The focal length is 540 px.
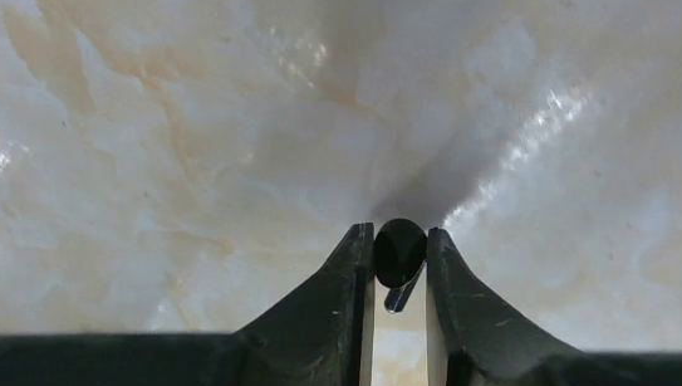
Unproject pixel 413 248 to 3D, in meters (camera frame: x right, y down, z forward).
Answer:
(0.020, 0.015, 0.149)

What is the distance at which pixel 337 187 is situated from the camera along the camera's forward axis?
15.2cm

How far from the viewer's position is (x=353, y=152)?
14.6 centimetres

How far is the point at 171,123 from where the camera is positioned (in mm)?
147

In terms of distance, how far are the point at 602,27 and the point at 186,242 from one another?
0.128 meters

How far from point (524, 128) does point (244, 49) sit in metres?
0.074

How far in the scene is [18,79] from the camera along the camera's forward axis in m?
0.146

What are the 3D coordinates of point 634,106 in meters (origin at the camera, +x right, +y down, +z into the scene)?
(0.075, -0.022, 0.130)

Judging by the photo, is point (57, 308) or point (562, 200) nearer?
point (562, 200)

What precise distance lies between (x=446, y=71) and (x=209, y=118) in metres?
0.063

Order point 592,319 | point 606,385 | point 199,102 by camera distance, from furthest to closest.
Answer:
point 592,319, point 199,102, point 606,385

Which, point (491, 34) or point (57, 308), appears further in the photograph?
point (57, 308)

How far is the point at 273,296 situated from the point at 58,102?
0.265ft

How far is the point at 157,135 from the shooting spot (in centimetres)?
15.0

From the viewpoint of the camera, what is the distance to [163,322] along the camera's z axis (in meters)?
0.184

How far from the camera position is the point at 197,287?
0.573 ft

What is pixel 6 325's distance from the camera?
0.191 metres

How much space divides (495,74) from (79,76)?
10.5 centimetres

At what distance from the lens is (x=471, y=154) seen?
0.142 meters

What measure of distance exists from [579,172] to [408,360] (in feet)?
0.276

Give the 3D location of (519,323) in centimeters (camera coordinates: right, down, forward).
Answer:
(2.7, 2.0, 8.1)

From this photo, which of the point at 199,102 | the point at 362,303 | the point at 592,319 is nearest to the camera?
the point at 362,303
